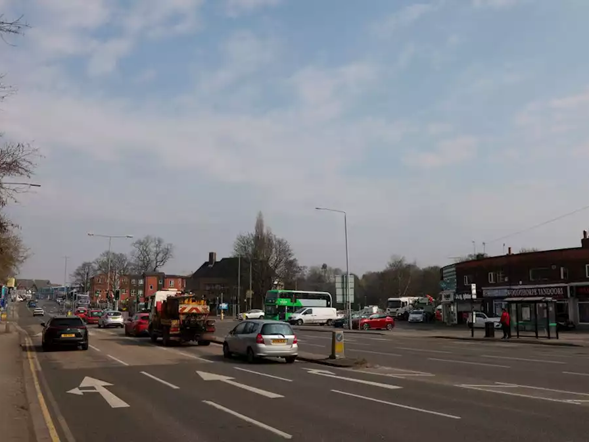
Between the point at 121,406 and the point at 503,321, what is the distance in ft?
100

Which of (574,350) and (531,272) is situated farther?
(531,272)

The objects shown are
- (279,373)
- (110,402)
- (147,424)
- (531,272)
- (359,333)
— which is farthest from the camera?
(531,272)

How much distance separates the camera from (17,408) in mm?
11129

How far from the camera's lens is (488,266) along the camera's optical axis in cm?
5754

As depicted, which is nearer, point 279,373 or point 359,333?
point 279,373

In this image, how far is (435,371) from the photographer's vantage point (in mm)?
17838

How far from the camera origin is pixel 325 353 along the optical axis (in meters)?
24.5

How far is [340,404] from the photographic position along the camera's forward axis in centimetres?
1165

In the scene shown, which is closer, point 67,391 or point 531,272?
point 67,391

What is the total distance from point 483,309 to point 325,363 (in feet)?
137

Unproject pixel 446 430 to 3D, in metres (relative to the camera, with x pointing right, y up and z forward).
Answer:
(2.38, -3.29, 9.14)

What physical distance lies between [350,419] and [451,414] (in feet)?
6.23

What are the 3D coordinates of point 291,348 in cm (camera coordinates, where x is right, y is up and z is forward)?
(-10, -451, 2052)

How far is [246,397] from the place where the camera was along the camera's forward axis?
12.6 m

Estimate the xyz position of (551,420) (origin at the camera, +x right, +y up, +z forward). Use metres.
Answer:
(4.37, -3.39, 9.89)

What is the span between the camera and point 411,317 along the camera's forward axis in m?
68.8

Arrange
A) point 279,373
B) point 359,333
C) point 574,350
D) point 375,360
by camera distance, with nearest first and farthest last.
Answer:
1. point 279,373
2. point 375,360
3. point 574,350
4. point 359,333

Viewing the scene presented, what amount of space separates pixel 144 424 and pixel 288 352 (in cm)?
1097

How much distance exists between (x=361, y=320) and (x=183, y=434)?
44.4 metres

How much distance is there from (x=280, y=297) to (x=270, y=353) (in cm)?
4558

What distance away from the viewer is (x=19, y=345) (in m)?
28.4

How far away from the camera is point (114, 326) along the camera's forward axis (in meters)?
51.8
